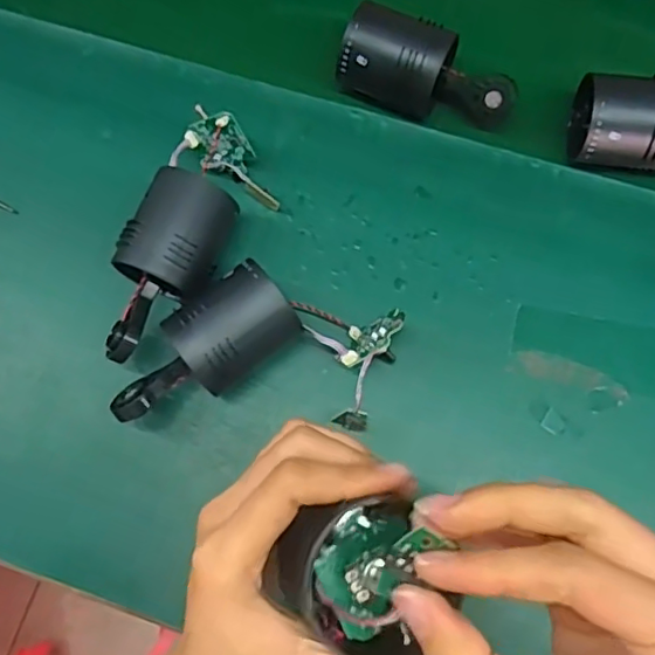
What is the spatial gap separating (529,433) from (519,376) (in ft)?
0.113

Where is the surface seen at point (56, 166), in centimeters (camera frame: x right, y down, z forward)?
(-18.4, -10.9, 46.0)

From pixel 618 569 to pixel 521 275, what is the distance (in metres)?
0.272

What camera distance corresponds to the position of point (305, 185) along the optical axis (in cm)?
45.3

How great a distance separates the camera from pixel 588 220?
0.441 metres

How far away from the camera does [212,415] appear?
0.412m

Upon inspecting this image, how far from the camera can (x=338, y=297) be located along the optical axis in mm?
432

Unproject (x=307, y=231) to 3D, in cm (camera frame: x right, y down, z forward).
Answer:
(-1.3, -6.3, 44.5)

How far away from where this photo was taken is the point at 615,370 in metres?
0.413

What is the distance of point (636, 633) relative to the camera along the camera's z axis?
0.177 metres

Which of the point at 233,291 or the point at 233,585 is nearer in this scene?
the point at 233,585

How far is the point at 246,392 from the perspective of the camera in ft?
1.366

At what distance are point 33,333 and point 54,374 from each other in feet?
0.111

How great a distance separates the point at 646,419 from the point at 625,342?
4.9cm

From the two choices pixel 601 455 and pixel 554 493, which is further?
pixel 601 455

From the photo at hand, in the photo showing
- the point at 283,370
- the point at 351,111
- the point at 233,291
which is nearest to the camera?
the point at 233,291

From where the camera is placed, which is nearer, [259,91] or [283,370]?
[283,370]

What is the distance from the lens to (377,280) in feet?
1.430

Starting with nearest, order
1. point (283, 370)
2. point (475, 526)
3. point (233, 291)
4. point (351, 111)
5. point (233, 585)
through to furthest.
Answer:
point (475, 526) → point (233, 585) → point (233, 291) → point (283, 370) → point (351, 111)

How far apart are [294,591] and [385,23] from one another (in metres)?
0.351

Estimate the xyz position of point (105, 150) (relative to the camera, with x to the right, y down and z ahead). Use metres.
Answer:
(-0.151, -0.121, 0.461)

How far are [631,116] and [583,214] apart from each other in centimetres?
6.5

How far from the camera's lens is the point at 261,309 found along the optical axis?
0.375 m
